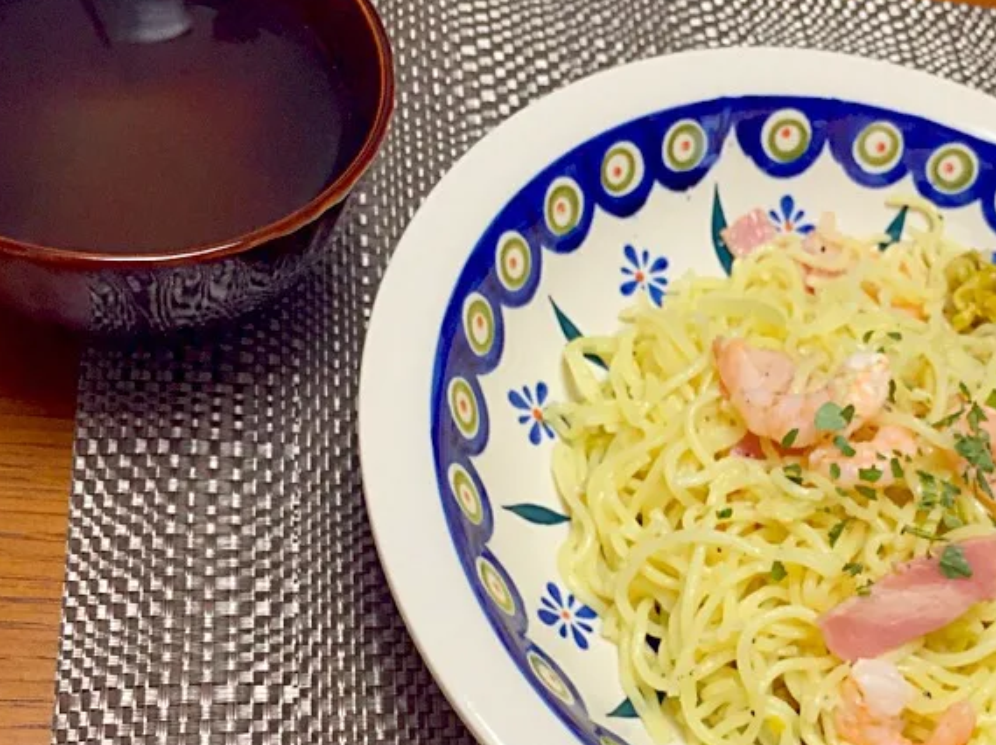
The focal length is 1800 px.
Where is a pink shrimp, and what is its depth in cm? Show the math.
Position in the image: (795, 408)
Edges: (720, 382), (884, 399)
Span in pixels = sqrt((884 - 720)^2 + (399 - 382)^2) = 165 px
True span ≈ 3.9 cm
Depth = focal length * true span / span in pixels = 1800 * 3.9 / 165 = 42.5 cm
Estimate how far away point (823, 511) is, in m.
0.42
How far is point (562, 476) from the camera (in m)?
0.42
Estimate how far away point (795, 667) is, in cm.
40.5
